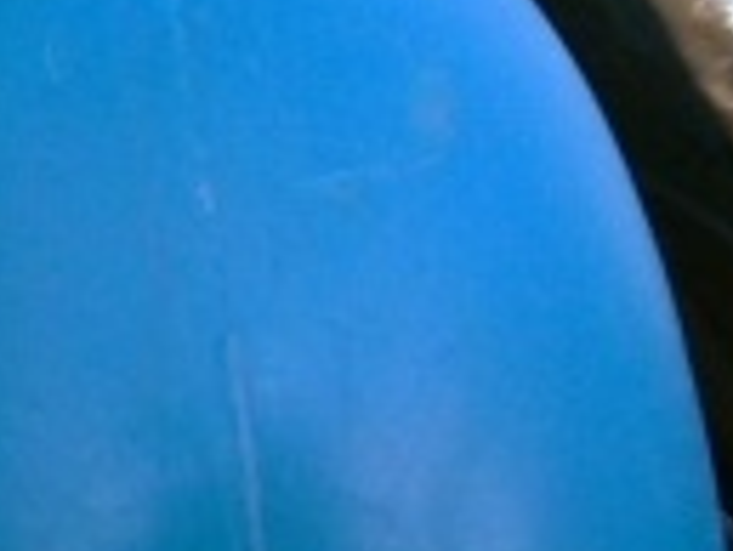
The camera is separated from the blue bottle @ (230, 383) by 71 millimeters.
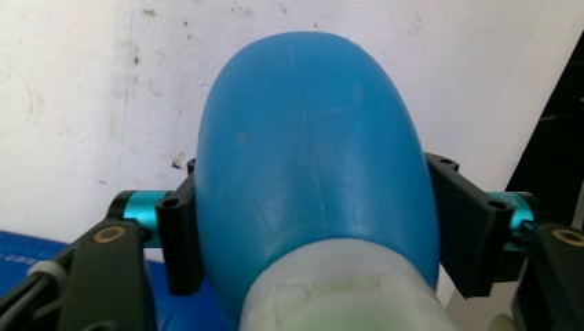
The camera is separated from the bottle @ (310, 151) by 68 millimeters.
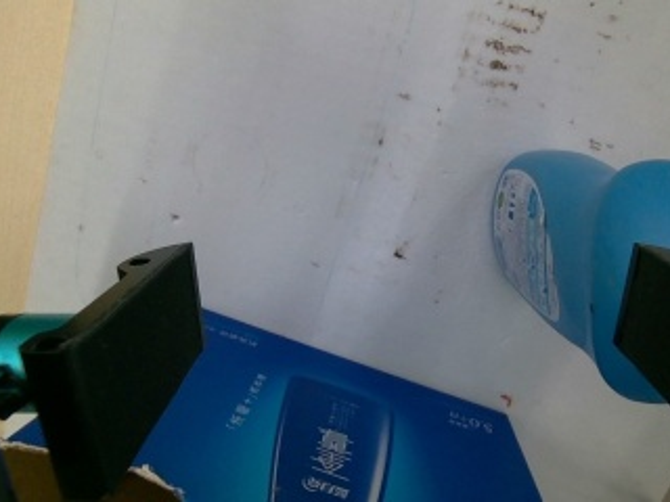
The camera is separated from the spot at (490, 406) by 326 millimeters.
